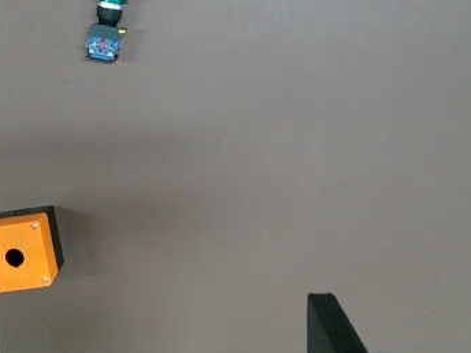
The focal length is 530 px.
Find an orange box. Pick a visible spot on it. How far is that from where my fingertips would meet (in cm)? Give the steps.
Where the fingertips would meet: at (151, 304), depth: about 16.4 cm
Orange box: at (21, 245), depth: about 60.0 cm
Forward = object depth - fingertip depth = 60.0 - 16.4 = 43.6 cm
Right of the fingertips: about -17.7 cm
Down from the fingertips: about 9.2 cm
Distance = sqrt(forward^2 + right^2 + down^2) = sqrt(43.6^2 + (-17.7)^2 + 9.2^2) = 47.9 cm
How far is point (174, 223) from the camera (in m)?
0.659
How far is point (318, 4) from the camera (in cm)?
62.0
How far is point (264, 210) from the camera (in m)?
0.654
